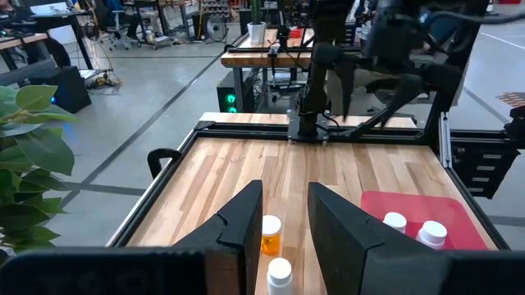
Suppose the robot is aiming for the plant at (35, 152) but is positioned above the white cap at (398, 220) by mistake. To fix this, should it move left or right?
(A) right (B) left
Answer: B
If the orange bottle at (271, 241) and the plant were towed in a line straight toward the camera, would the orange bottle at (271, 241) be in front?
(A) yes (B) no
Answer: B
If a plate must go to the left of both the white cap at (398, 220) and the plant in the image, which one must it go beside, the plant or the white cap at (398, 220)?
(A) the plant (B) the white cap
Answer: A
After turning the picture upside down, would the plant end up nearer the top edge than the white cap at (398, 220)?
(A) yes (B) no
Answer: B
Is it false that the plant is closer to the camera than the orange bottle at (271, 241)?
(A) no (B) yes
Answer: A
